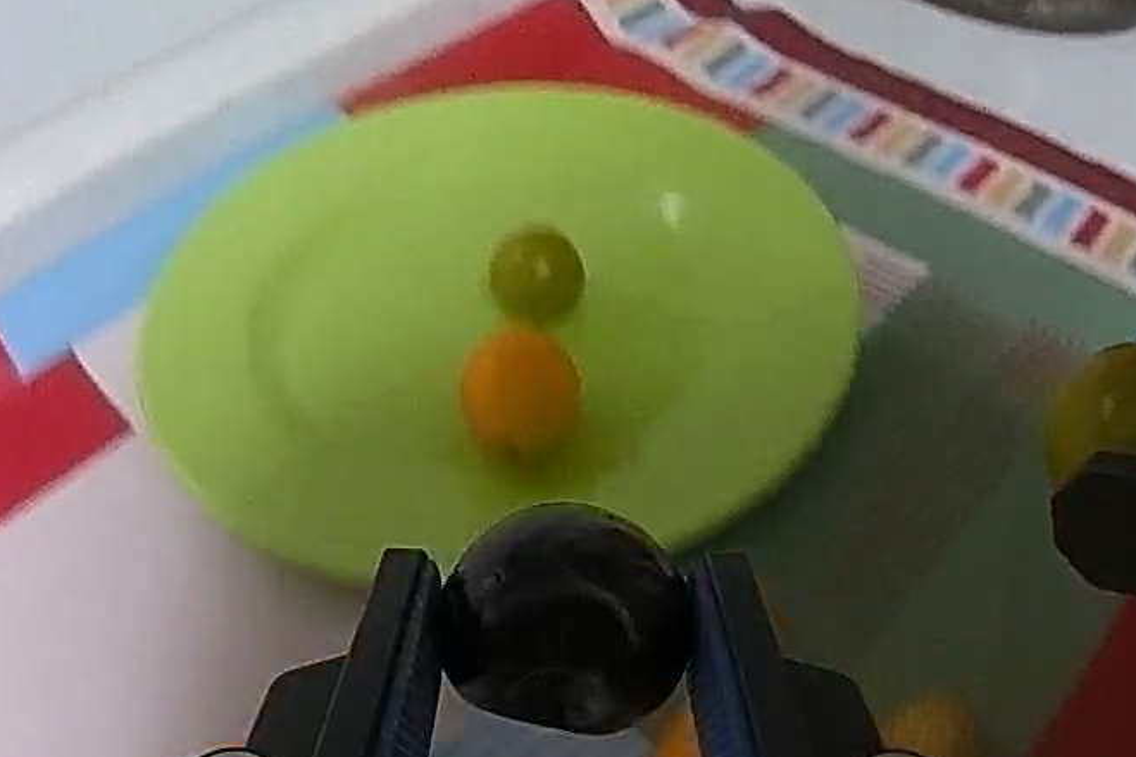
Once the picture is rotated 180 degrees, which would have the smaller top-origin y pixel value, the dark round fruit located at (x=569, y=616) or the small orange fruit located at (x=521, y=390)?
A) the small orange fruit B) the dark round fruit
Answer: B) the dark round fruit
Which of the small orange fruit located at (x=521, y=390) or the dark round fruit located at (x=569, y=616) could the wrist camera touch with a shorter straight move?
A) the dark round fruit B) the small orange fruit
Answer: A) the dark round fruit
